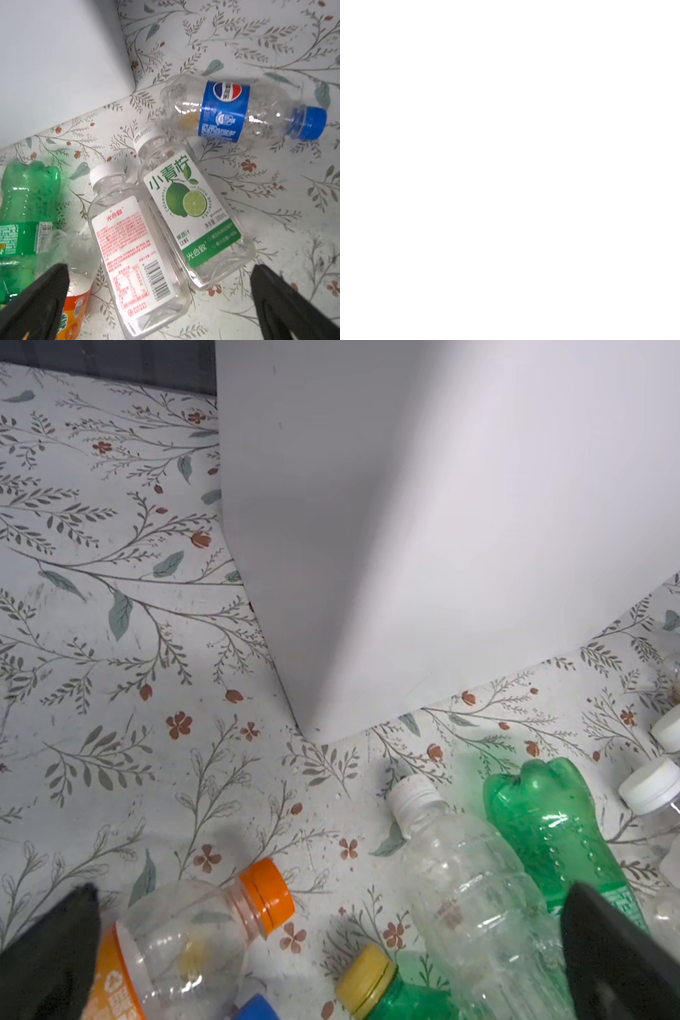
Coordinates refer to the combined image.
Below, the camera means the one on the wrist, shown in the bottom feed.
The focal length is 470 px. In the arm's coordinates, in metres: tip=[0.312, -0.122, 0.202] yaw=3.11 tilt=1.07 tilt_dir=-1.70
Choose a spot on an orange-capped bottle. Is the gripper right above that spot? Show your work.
Orange-capped bottle: pixel (181, 942)
Where the gripper would land: (260, 959)
Offset right in the picture: about -0.037 m
Offset up in the picture: about 0.004 m
Picture right, in the arm's axes = (cos(yaw), sin(yaw)) = (cos(3.11), sin(3.11)) = (-1.000, 0.032)
Picture up, in the arm's axes = (-sin(yaw), cos(yaw)) = (-0.032, -1.000)
Move = offset right * picture right + offset up * picture up = -0.037 * (-1.000, 0.032) + 0.004 * (-0.032, -1.000) = (0.037, -0.005) m
Target = tip + move = (0.312, -0.122) + (0.037, -0.005) = (0.349, -0.127) m
Length of the move = sqrt(0.037^2 + (-0.005)^2) = 0.037 m
Lined up (within 0.02 m)? 0.037 >= 0.02, so no
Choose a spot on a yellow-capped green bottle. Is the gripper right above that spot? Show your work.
Yellow-capped green bottle: pixel (412, 1015)
Where the gripper would land: (260, 959)
Offset right in the picture: about 0.075 m
Offset up in the picture: about -0.023 m
Picture right, in the arm's axes = (cos(yaw), sin(yaw)) = (cos(3.11), sin(3.11)) = (-1.000, 0.032)
Picture up, in the arm's axes = (-sin(yaw), cos(yaw)) = (-0.032, -1.000)
Move = offset right * picture right + offset up * picture up = 0.075 * (-1.000, 0.032) + (-0.023) * (-0.032, -1.000) = (-0.074, 0.025) m
Target = tip + move = (0.312, -0.122) + (-0.074, 0.025) = (0.238, -0.097) m
Length of the move = sqrt((-0.074)^2 + 0.025^2) = 0.078 m
Lined up (within 0.02 m)? 0.078 >= 0.02, so no
